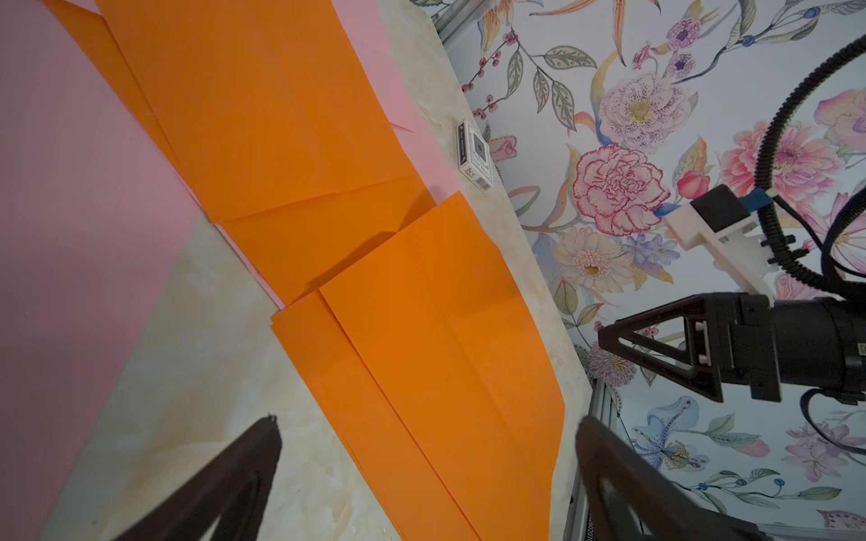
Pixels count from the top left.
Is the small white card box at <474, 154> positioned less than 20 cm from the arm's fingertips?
No.
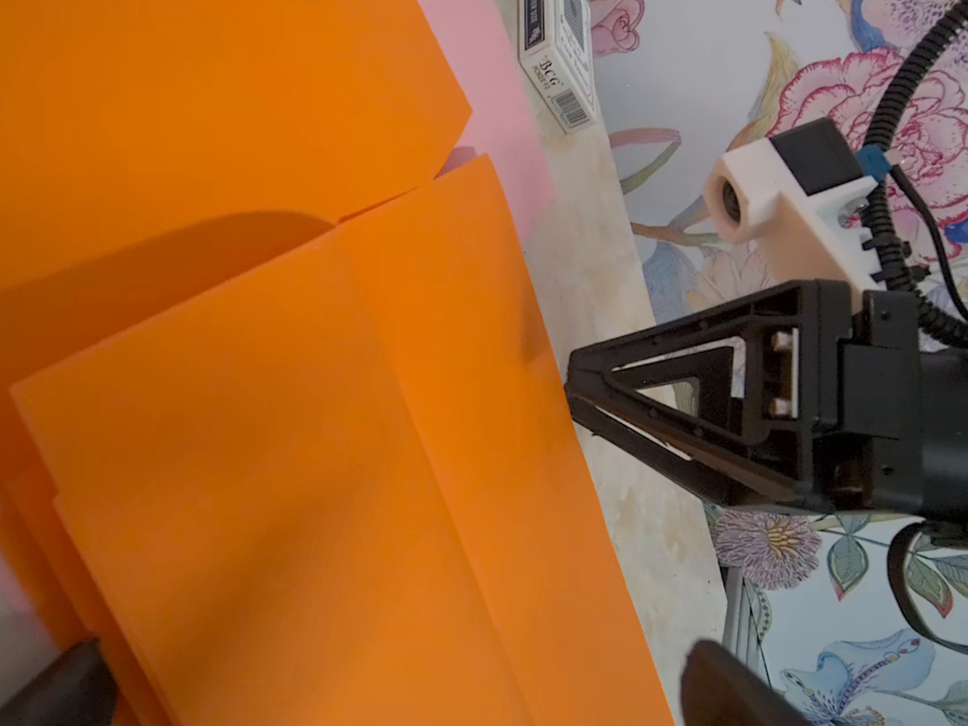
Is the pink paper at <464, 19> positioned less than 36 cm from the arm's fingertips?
Yes.
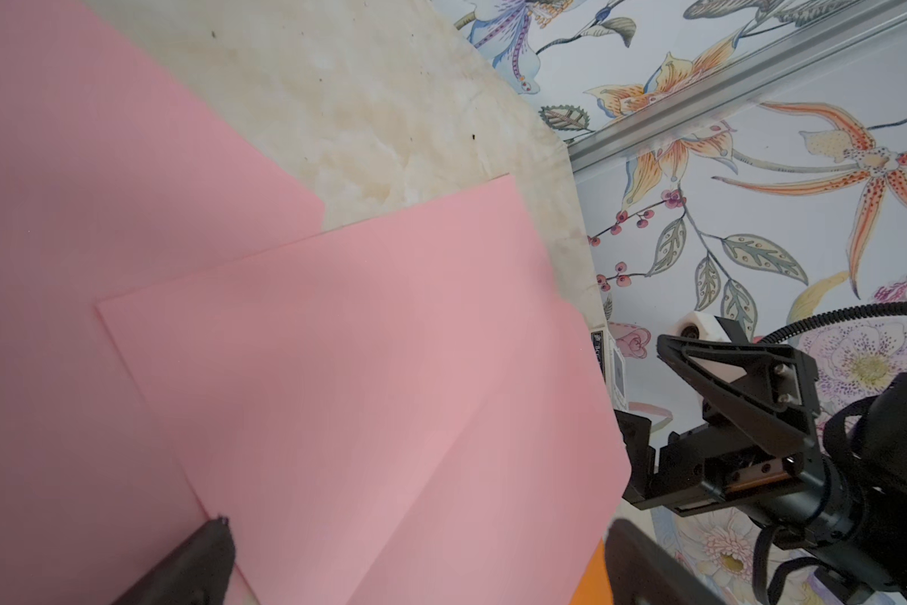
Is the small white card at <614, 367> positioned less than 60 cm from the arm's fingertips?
Yes.
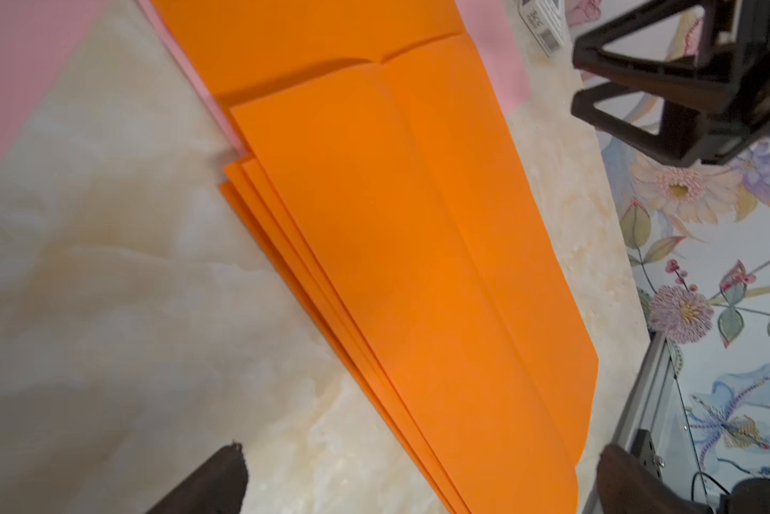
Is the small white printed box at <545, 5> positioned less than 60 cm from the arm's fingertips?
Yes.
